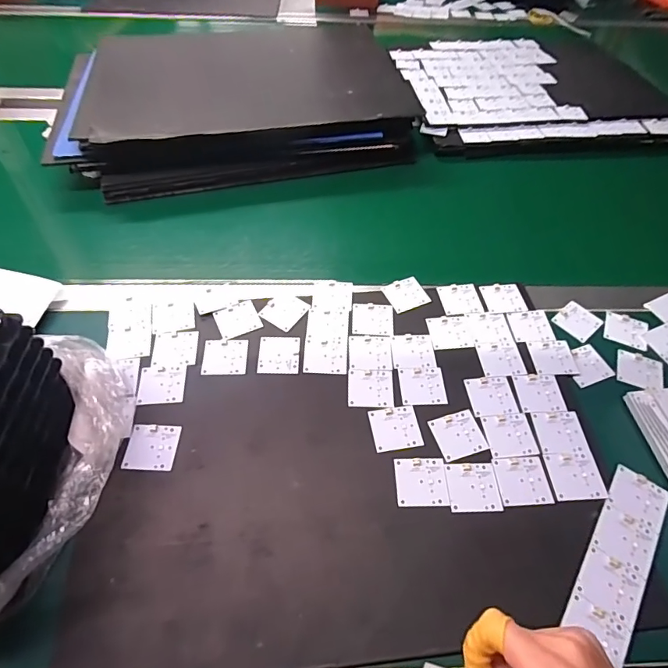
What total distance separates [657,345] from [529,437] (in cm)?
21.3

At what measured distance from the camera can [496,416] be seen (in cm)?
45.8

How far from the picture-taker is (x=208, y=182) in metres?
0.67

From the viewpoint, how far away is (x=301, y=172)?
685 mm

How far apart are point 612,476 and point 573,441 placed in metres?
0.04

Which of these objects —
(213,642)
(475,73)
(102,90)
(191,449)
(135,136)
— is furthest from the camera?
(475,73)

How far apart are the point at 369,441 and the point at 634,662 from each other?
26.2 cm

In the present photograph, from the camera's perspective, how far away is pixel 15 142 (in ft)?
2.66

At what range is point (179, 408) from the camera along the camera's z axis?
45.5cm

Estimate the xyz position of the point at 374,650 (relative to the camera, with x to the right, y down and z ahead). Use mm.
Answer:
(32, 246, 348)

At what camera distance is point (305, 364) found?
1.600 ft

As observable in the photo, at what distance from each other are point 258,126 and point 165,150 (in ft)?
0.45

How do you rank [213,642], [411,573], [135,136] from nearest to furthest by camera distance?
1. [213,642]
2. [411,573]
3. [135,136]

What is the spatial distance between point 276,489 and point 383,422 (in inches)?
4.84

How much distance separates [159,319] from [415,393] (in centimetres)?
30.0

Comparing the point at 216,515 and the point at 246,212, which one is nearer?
the point at 216,515

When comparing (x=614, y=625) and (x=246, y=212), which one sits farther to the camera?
(x=246, y=212)

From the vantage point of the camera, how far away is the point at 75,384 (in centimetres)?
40.5

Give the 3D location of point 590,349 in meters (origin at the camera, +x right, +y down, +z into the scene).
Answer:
(0.295, 0.017, 0.515)

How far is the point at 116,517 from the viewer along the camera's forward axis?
396mm

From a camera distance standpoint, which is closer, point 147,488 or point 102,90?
point 147,488

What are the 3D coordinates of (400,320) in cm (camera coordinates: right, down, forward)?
(7.8, -1.6, 52.6)

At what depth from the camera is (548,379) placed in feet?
1.59
